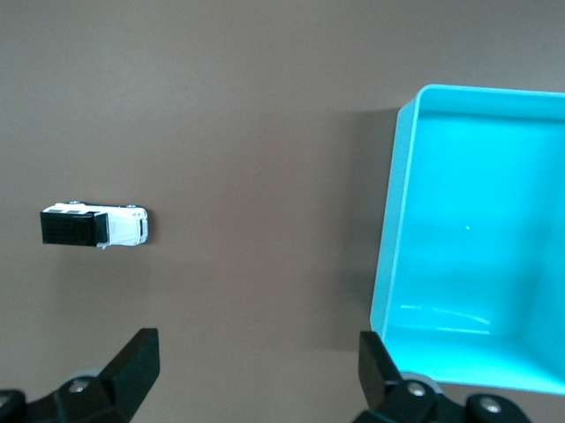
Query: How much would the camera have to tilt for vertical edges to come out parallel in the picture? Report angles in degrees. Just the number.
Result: 78
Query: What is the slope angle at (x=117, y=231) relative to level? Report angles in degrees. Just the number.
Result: 13
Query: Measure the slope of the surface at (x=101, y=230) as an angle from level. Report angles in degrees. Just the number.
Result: 56
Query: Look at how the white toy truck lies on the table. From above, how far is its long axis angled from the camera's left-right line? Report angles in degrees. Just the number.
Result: 4
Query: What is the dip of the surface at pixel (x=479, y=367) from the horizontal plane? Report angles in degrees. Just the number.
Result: 89
